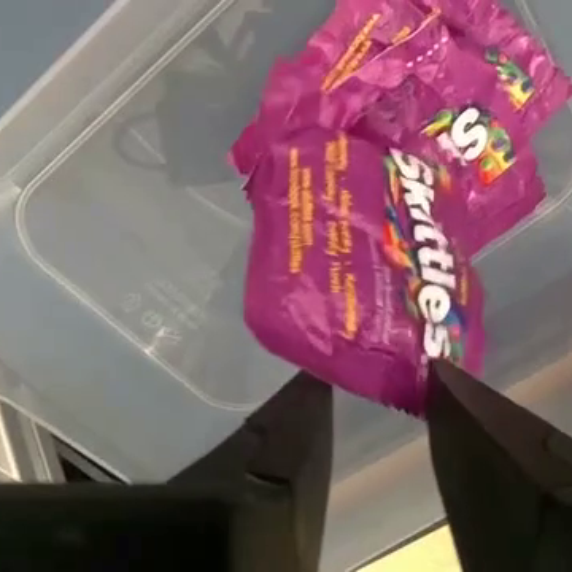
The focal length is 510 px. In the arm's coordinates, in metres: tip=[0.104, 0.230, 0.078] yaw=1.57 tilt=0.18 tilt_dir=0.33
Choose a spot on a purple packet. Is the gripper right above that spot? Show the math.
Purple packet: pixel (361, 294)
Spot straight below the gripper: (353, 222)
Offset right in the image ≈ -0.006 m
Offset up in the image ≈ 0.023 m (measured parallel to the ground, though from here the point appears below the landing spot)
Image right, in the arm's axes = (cos(yaw), sin(yaw)) = (cos(1.57), sin(1.57)) = (0.001, 1.000)
Image up, in the arm's axes = (-sin(yaw), cos(yaw)) = (-1.000, 0.001)
Move = offset right * image right + offset up * image up = -0.006 * (0.001, 1.000) + 0.023 * (-1.000, 0.001) = (-0.023, -0.006) m
New position = tip + move = (0.104, 0.230) + (-0.023, -0.006) = (0.081, 0.224) m
Length of the move = sqrt((-0.023)^2 + (-0.006)^2) = 0.024 m
Lined up (within 0.02 m)? 0.024 >= 0.02, so no
